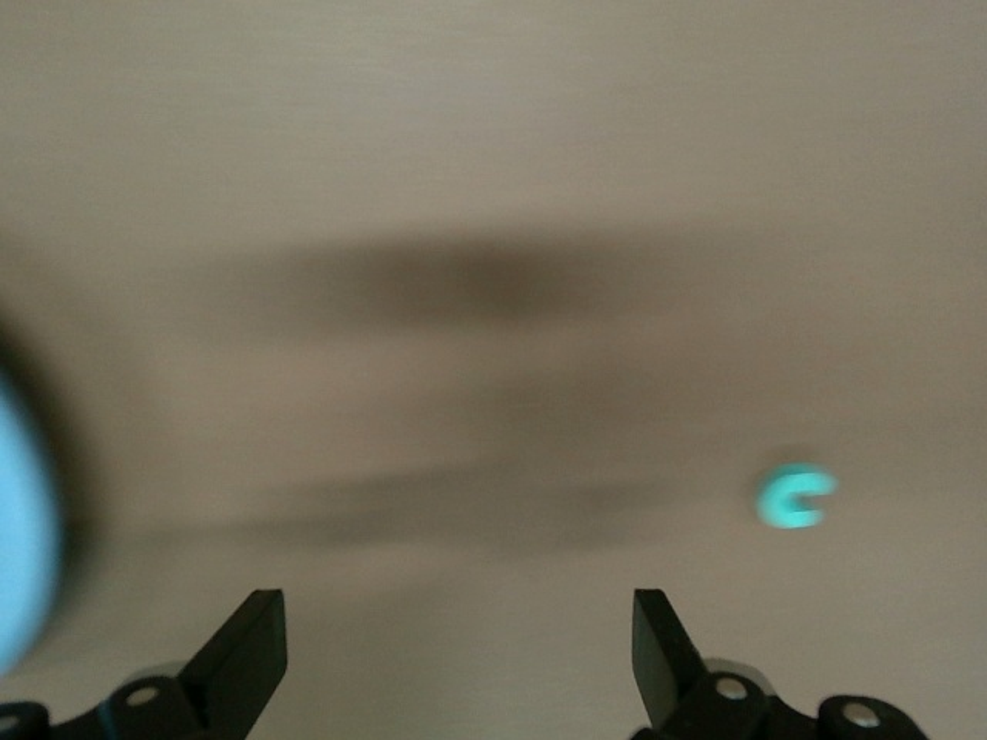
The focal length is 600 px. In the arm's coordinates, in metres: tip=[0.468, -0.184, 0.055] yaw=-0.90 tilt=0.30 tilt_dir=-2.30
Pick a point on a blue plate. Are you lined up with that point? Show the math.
Blue plate: pixel (19, 526)
Spot straight below the gripper: (460, 480)
Error right in the image ≈ -0.146 m
Error up in the image ≈ 0.003 m
Image right, in the arm's axes = (cos(yaw), sin(yaw)) = (cos(-0.90), sin(-0.90)) = (0.622, -0.783)
Image up, in the arm's axes = (-sin(yaw), cos(yaw)) = (0.783, 0.622)
Move = error right × image right + error up × image up = -0.146 × (0.622, -0.783) + 0.003 × (0.783, 0.622) = (-0.088, 0.116) m
Goal = tip + move = (0.468, -0.184) + (-0.088, 0.116) = (0.380, -0.068) m
Length of the move = √((-0.088)² + 0.116²) = 0.146 m
Lined up (within 0.02 m)? 0.146 ≥ 0.02, so no
